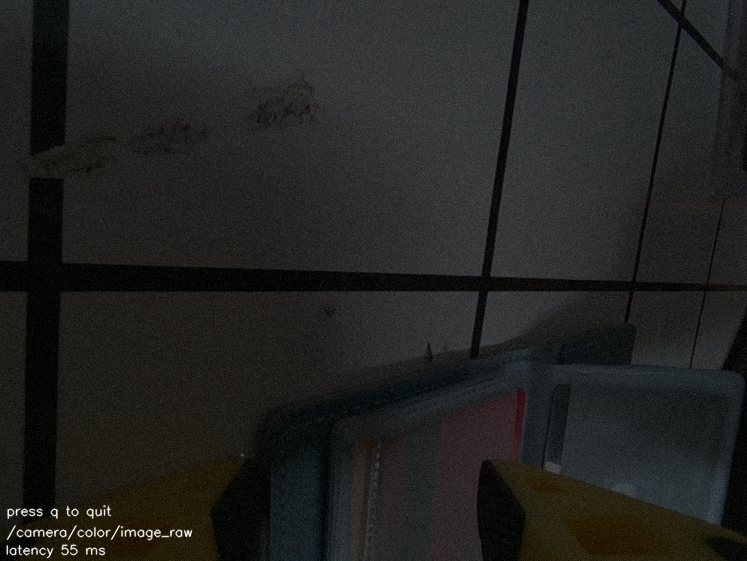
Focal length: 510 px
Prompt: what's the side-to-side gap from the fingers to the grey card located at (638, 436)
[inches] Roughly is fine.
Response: Estimate: 3 inches to the right.

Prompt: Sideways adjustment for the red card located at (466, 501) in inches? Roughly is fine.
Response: It comes to 1 inch to the right.

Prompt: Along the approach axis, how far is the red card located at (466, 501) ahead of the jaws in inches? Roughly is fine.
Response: The red card located at (466, 501) is 1 inch ahead.

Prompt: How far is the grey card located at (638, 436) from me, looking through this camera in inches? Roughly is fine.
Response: Depth: 5 inches.

